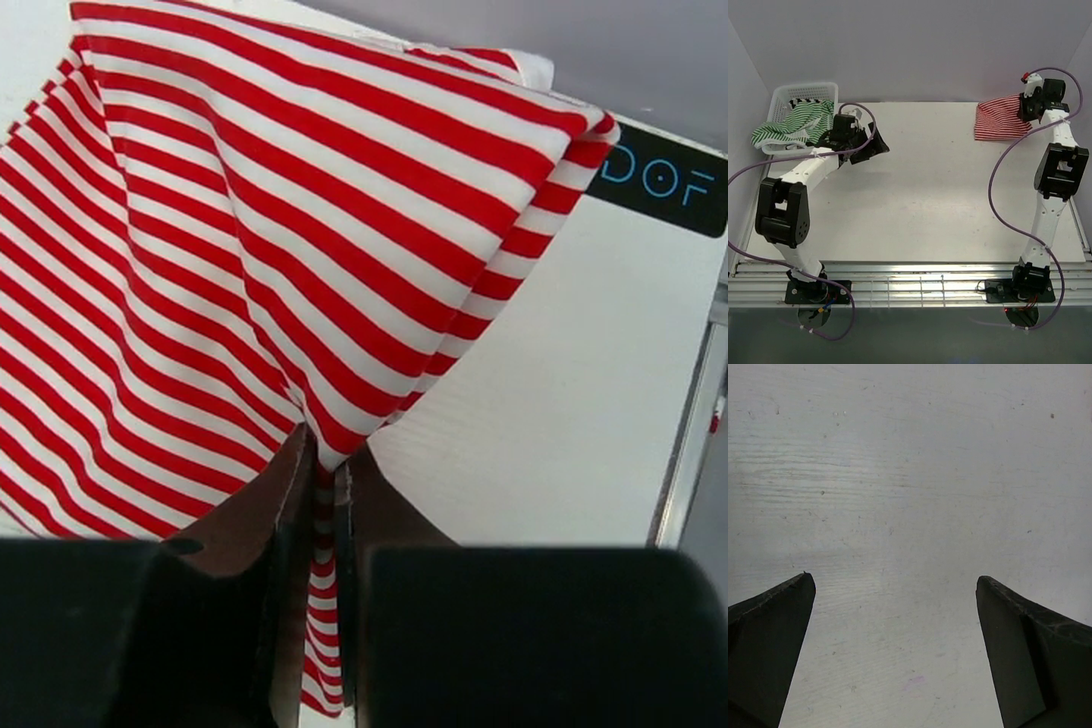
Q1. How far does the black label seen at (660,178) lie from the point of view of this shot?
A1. The camera is 25.2 cm from the black label seen at (660,178).

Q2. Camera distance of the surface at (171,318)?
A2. 17.8 cm, roughly.

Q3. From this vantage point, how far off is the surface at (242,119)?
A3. Around 13.3 cm.

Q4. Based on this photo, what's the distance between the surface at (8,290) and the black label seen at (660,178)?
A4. Close to 25.8 cm.

